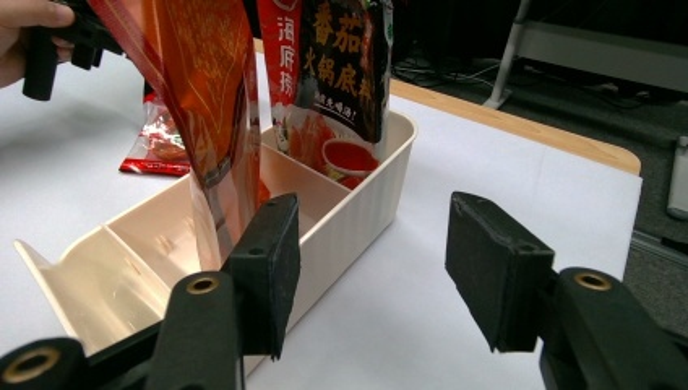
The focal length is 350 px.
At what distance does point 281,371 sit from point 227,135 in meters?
0.16

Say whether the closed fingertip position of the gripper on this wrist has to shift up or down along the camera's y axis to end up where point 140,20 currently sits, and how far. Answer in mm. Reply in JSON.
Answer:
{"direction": "up", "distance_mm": 47}

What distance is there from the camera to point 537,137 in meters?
0.43

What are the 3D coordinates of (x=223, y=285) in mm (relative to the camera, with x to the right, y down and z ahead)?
(-23, 17, 66)

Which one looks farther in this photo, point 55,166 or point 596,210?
point 55,166

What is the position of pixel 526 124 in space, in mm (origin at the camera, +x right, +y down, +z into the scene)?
(239, -92, 457)

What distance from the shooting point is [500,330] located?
0.07m

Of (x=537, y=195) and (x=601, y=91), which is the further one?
(x=601, y=91)

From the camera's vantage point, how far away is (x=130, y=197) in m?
0.34

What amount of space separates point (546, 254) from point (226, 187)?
107mm

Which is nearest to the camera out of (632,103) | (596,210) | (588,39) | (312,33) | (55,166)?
(312,33)

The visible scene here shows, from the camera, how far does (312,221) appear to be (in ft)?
0.99

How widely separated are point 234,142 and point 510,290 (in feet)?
0.37

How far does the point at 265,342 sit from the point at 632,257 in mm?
1371

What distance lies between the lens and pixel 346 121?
0.23 m

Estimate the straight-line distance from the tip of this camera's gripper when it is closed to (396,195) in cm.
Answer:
17.0

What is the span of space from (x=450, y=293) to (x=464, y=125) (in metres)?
0.23

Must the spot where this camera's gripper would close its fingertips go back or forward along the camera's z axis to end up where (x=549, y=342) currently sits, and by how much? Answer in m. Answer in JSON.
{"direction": "back", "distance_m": 0.045}

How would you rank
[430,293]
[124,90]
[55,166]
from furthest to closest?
[124,90], [55,166], [430,293]

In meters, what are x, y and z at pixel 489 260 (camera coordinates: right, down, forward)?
(0.032, 0.015, 0.078)

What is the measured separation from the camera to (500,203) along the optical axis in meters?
0.33

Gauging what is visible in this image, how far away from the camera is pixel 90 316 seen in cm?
20.7

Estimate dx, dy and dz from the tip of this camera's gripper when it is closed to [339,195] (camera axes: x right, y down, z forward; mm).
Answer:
(-11, -6, 145)

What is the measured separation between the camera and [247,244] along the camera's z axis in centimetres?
7.5

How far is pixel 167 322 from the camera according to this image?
0.188 feet

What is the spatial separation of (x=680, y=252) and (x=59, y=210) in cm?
152.6

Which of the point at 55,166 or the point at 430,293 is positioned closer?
the point at 430,293
